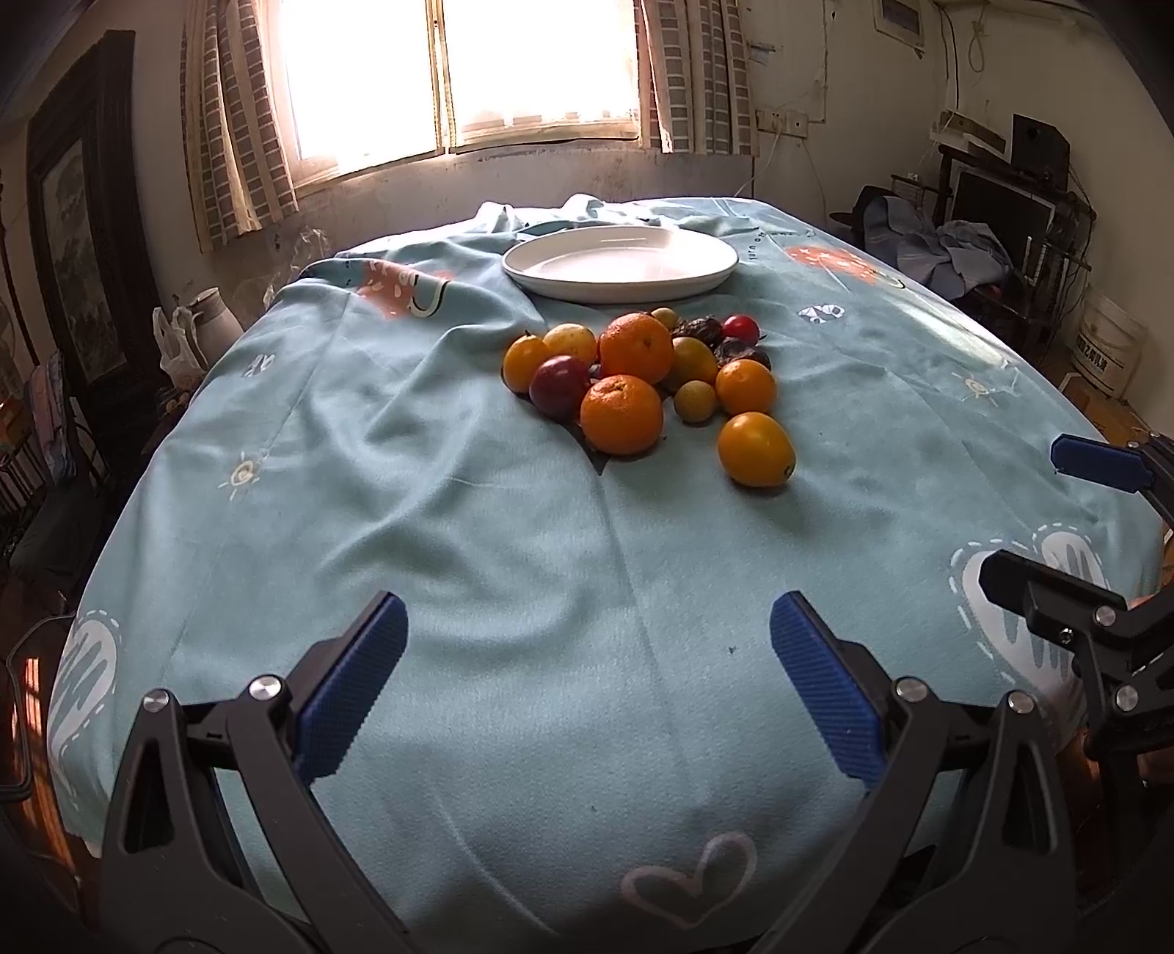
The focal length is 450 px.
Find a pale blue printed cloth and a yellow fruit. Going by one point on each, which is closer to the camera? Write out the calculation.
Pale blue printed cloth: at (588, 756), depth ≈ 12.4 cm
Yellow fruit: at (756, 452), depth ≈ 20.9 cm
Comparison: 12.4 < 20.9
Closer: pale blue printed cloth
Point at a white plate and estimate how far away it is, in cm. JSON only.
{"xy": [601, 263], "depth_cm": 49.1}
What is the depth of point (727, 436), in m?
0.219
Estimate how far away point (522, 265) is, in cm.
46.9
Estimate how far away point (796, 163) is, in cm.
109.1
